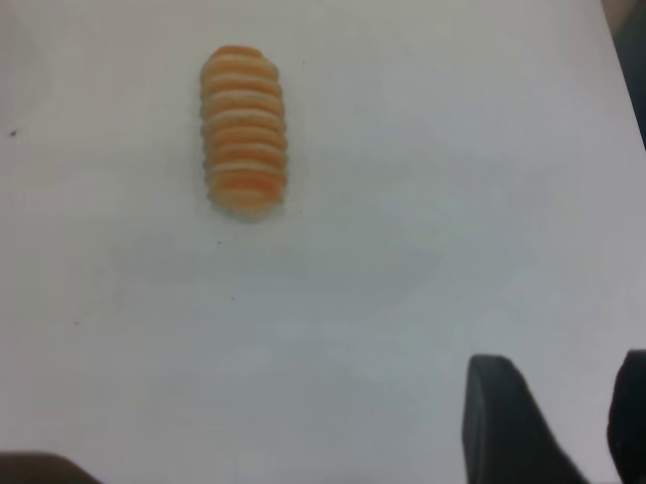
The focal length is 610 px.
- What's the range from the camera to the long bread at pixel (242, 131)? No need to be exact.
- 45cm
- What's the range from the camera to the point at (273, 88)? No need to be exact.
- 48cm
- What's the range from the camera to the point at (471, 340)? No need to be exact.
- 43cm
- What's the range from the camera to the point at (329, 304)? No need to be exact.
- 44cm
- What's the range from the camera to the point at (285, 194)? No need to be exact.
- 47cm
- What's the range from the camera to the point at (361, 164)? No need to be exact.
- 49cm
